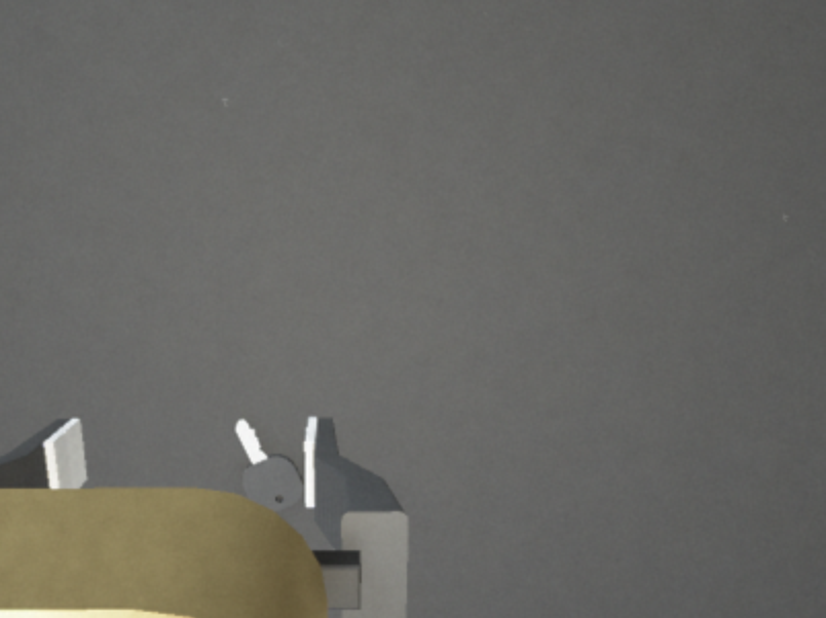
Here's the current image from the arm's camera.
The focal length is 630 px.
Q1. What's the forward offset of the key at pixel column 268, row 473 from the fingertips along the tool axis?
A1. 10.6 centimeters.

